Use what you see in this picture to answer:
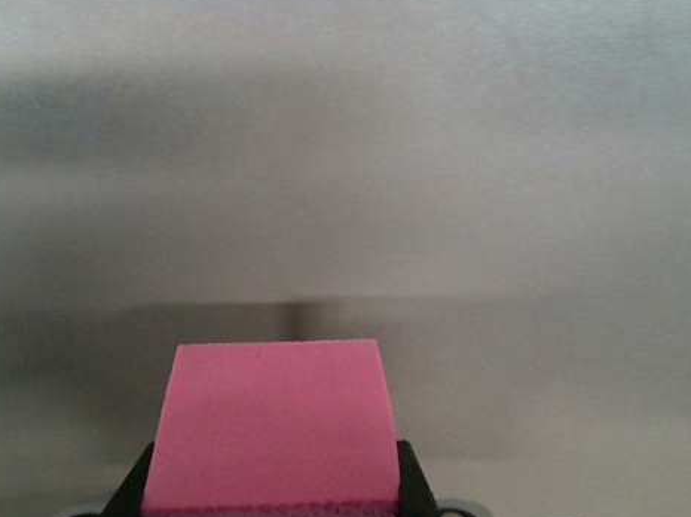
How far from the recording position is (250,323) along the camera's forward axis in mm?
220

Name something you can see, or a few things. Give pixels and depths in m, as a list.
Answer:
- red block (271, 444): 0.136 m

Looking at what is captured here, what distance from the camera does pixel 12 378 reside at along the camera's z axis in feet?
0.755

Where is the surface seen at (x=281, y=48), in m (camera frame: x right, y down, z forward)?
(-0.021, -0.069, 0.186)

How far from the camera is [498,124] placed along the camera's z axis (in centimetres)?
19.3

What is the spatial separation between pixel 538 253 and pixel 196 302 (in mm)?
127

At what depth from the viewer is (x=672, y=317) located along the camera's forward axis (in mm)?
216

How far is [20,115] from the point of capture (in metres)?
0.194

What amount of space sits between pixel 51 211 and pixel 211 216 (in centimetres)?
6.0

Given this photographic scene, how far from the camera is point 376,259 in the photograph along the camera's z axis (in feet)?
0.689

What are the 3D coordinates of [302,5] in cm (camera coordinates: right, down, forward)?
(-1.4, -8.1, 18.1)

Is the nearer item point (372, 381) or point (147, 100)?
point (372, 381)

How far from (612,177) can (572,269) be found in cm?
3.5

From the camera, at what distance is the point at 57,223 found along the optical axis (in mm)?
208

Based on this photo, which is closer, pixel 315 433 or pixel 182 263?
pixel 315 433

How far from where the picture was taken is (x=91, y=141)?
19.7 cm

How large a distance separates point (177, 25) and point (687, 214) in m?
0.184

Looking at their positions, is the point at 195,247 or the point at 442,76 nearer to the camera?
the point at 442,76
